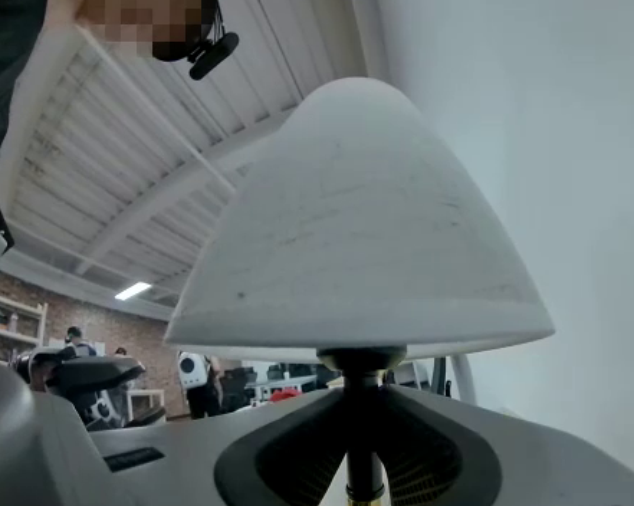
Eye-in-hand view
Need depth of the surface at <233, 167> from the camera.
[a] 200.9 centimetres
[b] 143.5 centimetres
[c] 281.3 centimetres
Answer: a
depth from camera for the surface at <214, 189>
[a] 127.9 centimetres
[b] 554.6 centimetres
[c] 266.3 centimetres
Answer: c
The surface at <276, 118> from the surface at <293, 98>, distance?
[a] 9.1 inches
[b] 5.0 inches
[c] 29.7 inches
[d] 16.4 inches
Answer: a
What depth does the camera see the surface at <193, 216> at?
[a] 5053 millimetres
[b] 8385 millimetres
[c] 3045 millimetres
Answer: c
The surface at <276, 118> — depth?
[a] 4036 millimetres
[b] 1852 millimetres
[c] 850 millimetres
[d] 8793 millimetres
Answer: b
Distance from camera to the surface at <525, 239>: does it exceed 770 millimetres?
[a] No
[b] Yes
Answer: a
